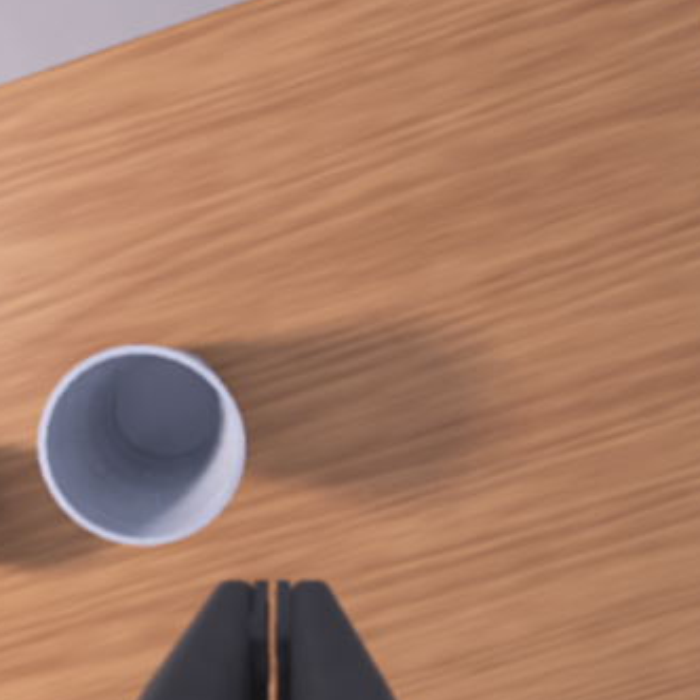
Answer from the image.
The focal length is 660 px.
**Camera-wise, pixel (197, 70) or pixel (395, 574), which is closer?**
Pixel (197, 70)

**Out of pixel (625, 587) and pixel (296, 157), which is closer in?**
Pixel (296, 157)

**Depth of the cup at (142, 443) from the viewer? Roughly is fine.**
About 339 mm

